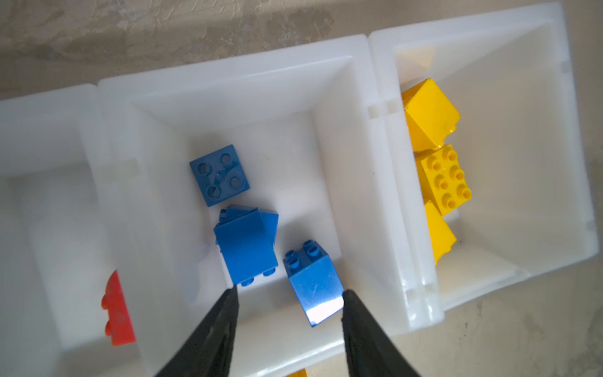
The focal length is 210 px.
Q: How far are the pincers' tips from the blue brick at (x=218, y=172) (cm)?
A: Approximately 9.1 cm.
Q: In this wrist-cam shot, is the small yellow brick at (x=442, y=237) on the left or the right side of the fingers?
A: The small yellow brick at (x=442, y=237)? right.
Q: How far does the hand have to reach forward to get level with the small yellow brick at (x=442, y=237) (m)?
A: About 0.063 m.
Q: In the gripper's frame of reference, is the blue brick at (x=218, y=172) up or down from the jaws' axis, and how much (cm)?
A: The gripper should go 2.9 cm up.
